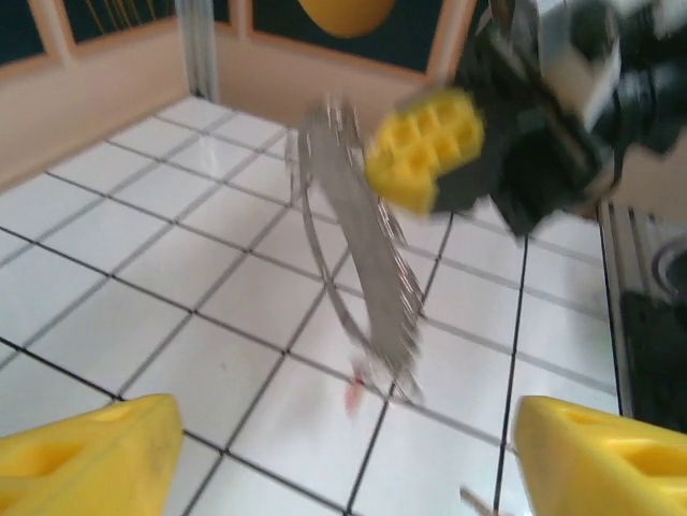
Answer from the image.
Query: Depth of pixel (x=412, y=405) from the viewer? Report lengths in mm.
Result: 364mm
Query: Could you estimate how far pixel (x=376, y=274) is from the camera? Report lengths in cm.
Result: 20.9cm
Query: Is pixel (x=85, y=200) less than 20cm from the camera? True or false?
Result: false
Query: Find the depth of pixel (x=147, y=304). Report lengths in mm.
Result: 407mm
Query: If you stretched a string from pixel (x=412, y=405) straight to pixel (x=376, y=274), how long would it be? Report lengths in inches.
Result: 7.9in
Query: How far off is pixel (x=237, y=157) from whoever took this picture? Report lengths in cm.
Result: 61.8cm
